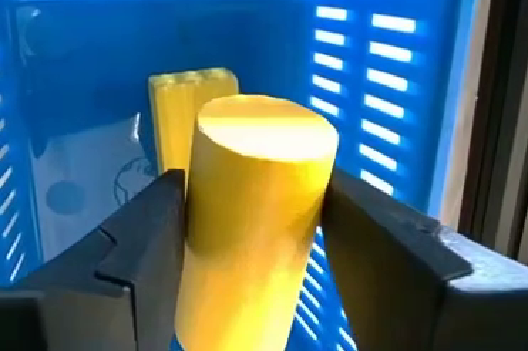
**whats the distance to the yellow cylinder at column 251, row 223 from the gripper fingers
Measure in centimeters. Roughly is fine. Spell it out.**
Two centimetres

